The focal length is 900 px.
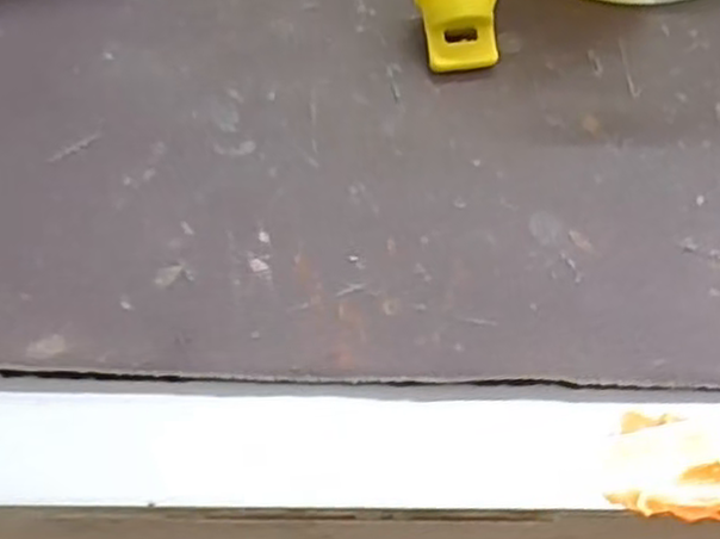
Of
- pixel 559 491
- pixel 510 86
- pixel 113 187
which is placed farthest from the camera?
pixel 510 86

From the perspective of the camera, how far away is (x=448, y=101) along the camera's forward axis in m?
0.20

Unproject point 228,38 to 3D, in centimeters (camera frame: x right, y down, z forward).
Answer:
(-3.1, -5.4, 20.9)

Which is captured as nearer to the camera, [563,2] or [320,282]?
[320,282]

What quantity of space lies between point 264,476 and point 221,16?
11.1cm

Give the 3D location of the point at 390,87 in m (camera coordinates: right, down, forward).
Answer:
(0.007, -0.041, 0.204)

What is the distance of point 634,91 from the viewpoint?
0.21 m

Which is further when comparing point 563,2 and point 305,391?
point 563,2

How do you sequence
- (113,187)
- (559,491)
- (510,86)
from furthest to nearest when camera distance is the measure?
(510,86) > (113,187) > (559,491)

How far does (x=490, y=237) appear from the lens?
18.5cm

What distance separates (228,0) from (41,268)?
8.2 cm

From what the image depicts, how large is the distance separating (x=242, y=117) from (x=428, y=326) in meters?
0.06

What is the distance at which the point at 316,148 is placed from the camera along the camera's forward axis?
0.638 feet

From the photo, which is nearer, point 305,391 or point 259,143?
point 305,391

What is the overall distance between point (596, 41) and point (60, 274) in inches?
5.29

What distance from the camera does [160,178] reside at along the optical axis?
0.19 meters

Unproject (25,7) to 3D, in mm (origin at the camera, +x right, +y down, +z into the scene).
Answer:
(-79, -62, 211)

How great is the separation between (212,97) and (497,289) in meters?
0.08

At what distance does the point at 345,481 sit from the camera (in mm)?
161

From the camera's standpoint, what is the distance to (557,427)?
16.7 cm

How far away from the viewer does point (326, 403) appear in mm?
165

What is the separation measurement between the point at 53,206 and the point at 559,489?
113mm

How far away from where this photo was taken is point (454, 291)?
0.586 ft
